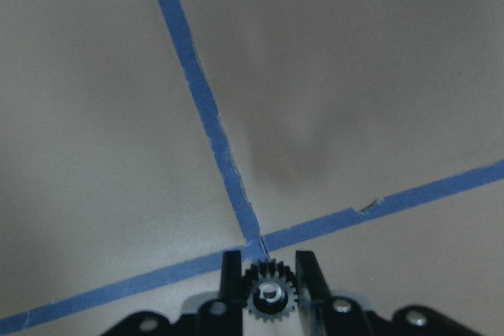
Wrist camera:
camera to the gear at [269, 282] distance pls
(in cm)
14.6
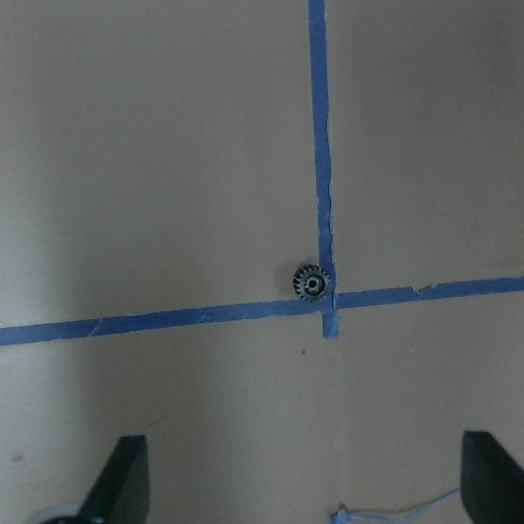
camera to the gear at [310, 280] distance pls
(in cm)
31.1
